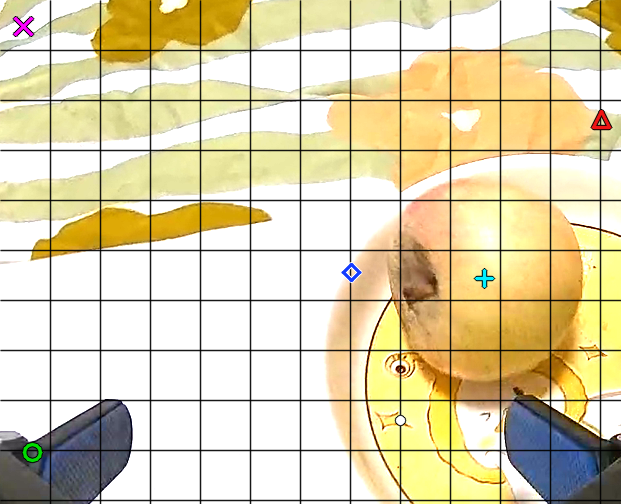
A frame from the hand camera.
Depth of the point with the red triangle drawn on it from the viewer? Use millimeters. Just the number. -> 594
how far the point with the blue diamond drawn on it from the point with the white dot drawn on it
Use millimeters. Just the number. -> 60
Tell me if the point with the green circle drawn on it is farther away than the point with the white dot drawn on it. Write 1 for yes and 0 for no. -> 0
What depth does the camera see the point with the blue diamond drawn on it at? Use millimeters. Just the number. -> 236
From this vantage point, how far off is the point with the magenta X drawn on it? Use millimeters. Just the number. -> 905
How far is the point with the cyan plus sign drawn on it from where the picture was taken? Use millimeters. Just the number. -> 188
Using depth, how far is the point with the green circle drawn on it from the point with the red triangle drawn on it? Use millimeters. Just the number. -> 640
